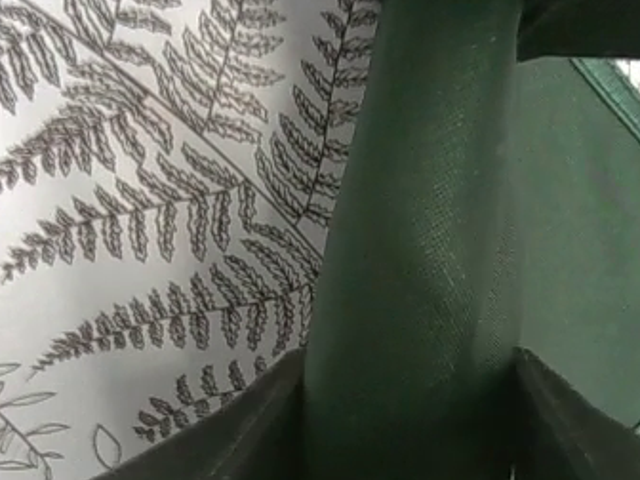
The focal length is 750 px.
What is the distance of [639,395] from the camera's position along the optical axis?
6.90 inches

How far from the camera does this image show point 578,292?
0.166m

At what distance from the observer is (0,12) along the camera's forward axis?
0.133 metres

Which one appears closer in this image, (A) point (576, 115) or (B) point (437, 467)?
(B) point (437, 467)

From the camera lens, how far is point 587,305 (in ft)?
0.547

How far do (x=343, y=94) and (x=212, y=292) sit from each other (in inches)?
1.82

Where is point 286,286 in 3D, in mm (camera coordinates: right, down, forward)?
(-6, 9, 151)

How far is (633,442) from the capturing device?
0.090m

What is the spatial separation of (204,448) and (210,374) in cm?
5.6

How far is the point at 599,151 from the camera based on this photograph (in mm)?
161

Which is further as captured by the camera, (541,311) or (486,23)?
(541,311)

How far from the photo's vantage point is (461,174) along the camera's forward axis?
0.393 feet

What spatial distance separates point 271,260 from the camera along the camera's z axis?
0.150 m

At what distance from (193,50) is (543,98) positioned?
72 mm

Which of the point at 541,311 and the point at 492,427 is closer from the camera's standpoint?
the point at 492,427

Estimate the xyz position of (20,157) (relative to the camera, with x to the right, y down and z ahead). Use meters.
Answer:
(-0.051, -0.014, 0.137)

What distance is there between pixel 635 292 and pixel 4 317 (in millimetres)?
133

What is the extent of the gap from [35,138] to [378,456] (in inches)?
3.16

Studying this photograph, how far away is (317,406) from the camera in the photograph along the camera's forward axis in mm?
124

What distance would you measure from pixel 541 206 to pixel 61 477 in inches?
4.38

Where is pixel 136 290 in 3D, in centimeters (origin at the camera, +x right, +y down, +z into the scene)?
(-3.4, 1.0, 14.5)
